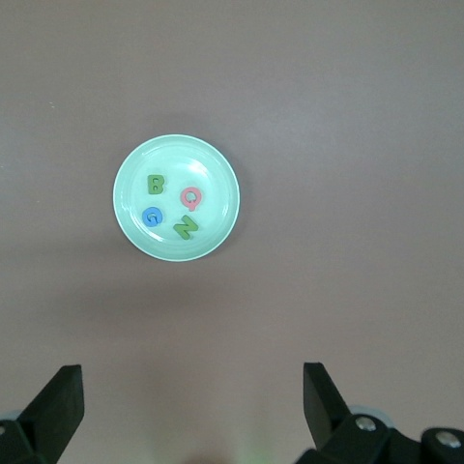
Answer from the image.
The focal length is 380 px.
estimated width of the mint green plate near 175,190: 0.197 meters
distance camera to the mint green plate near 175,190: 0.605 meters
